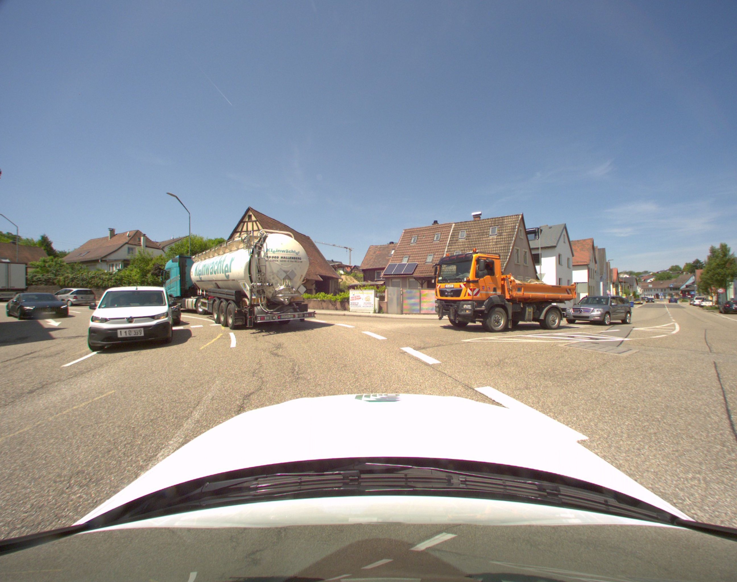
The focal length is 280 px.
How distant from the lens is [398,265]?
85.9 ft

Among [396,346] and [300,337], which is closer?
[396,346]

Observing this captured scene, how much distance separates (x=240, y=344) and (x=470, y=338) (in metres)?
6.95

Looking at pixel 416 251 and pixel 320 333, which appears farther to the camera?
pixel 416 251

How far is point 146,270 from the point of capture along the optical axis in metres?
27.1

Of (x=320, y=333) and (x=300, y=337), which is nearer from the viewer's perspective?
(x=300, y=337)

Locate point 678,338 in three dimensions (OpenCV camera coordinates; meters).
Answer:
(10.94, 1.75, 9.89)

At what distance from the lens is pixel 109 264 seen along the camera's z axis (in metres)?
39.1

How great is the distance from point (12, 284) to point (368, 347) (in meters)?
41.5

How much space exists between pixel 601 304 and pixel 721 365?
10.2 metres

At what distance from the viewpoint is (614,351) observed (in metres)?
7.04

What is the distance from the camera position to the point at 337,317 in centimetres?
1641

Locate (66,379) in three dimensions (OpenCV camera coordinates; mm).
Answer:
(-5719, 1655, 5143)

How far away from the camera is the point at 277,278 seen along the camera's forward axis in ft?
32.0

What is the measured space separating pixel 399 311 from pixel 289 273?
11.0 metres

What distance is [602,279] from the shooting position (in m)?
57.4

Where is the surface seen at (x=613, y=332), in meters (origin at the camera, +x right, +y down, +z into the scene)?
(9.69, 1.71, 11.15)

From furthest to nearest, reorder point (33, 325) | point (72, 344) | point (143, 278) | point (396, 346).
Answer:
point (143, 278) → point (33, 325) → point (72, 344) → point (396, 346)

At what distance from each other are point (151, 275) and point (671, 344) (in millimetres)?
35889

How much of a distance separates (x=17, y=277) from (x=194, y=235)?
17.1m

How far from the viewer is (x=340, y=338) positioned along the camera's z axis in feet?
28.3

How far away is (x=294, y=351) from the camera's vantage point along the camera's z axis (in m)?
6.97

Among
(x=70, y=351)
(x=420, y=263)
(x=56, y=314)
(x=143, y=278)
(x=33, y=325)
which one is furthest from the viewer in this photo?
(x=143, y=278)
